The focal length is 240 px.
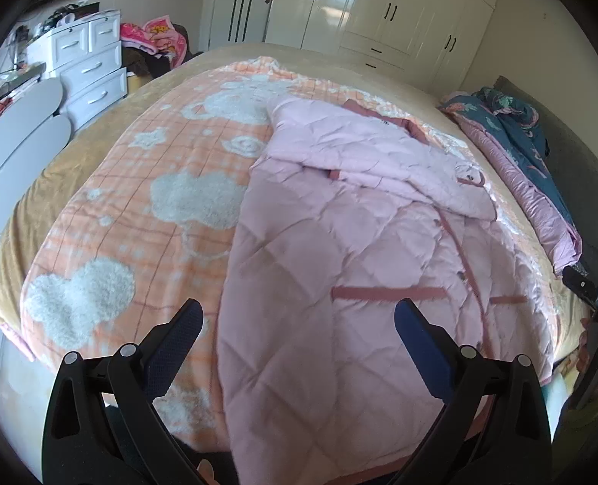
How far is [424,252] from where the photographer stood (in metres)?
0.258

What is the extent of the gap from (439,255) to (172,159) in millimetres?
384

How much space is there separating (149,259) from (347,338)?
0.196 meters

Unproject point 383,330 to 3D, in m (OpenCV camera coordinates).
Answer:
(0.072, 0.076, 0.183)

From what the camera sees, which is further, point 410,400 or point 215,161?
point 215,161

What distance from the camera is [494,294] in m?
0.250

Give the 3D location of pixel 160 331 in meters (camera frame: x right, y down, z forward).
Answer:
(-0.053, 0.035, 0.075)

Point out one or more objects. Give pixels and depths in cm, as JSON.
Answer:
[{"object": "pink quilted coat", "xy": [335, 269], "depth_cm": 21.2}, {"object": "orange checked blanket", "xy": [144, 208], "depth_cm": 22.9}]

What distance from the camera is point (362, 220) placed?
263mm

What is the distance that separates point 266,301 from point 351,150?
0.222 metres

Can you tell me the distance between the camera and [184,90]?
42.4 cm

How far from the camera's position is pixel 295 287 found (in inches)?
7.21

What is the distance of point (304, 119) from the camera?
324 millimetres

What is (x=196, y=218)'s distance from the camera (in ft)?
0.791

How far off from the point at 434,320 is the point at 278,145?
0.275 m

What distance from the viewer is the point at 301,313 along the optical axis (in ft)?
0.559

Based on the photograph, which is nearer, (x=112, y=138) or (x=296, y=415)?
(x=296, y=415)

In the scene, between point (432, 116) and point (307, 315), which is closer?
point (307, 315)
